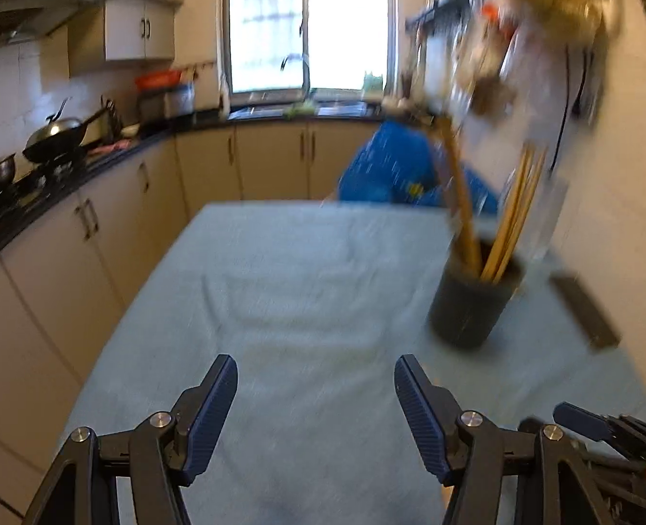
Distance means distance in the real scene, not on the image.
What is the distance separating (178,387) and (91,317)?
937 mm

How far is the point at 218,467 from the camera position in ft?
0.58

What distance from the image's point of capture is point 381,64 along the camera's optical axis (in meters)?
1.65

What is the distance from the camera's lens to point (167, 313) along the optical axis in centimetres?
31.4

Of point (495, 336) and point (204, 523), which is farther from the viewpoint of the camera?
point (495, 336)

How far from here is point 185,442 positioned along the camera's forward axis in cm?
6.4

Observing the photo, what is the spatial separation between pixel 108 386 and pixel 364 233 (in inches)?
16.49

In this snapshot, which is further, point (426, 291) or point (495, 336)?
point (426, 291)

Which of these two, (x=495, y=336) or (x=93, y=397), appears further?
(x=495, y=336)

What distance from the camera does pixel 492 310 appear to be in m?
0.25

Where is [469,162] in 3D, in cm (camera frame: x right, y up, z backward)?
(62.4, 43.4, -111.1)

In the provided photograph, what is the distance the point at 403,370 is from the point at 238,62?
7.334ft

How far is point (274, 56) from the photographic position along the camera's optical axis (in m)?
1.67

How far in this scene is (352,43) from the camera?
1.58 meters

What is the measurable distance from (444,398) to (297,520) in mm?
160

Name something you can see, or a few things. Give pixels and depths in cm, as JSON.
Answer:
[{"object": "pale blue cloth", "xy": [298, 269], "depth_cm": 39.2}, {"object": "blue bag", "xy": [391, 164], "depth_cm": 77.9}, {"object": "dark round holder", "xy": [474, 303], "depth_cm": 24.5}, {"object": "longer wooden handle", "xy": [460, 201], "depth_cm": 26.5}]

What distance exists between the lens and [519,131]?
0.71 meters

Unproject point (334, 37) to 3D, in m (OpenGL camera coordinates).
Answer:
(0.082, 1.503, -1.560)
